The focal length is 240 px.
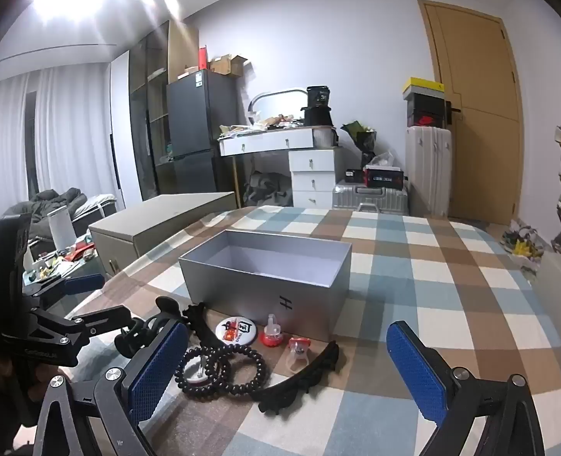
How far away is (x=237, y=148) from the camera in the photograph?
1863mm

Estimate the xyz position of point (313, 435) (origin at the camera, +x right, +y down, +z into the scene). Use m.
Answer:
(0.022, 0.142, 0.117)

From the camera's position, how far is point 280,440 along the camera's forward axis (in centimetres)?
11.5

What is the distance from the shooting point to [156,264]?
399 mm

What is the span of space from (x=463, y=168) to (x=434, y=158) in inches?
25.07

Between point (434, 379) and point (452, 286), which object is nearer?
point (434, 379)

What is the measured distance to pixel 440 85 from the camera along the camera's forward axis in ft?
3.754

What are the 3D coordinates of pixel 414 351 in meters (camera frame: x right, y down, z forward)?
(0.051, 0.046, 0.071)

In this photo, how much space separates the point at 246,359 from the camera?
193 millimetres

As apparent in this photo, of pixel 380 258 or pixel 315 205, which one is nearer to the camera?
pixel 380 258

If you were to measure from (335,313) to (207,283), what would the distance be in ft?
0.467

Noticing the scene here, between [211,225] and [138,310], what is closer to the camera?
[138,310]

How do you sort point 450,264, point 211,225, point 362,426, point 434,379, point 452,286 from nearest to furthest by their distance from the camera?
point 434,379
point 362,426
point 452,286
point 450,264
point 211,225

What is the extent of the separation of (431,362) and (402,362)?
1.9 centimetres

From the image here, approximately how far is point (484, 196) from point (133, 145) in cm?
374.7

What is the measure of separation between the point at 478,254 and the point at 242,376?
438 mm

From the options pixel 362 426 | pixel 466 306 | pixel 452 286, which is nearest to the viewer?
pixel 362 426

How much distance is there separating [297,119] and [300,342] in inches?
72.38

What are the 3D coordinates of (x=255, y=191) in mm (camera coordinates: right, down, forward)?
(-223, -325, 2066)

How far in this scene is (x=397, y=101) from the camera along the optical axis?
1590 millimetres

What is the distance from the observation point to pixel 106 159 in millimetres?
2576

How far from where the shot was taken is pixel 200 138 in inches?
75.78

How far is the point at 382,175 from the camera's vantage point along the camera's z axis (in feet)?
4.241
